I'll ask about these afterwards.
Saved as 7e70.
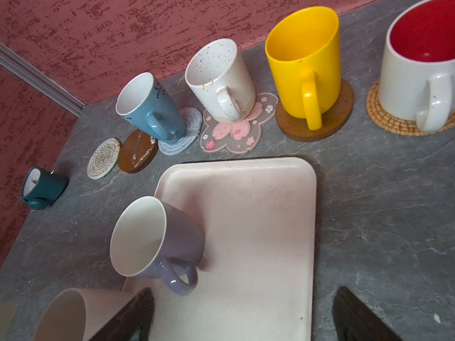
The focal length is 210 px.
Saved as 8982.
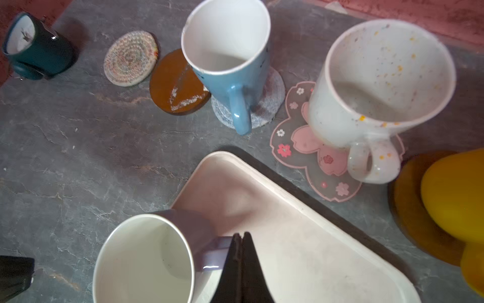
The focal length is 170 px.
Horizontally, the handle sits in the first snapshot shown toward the right.
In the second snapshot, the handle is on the right.
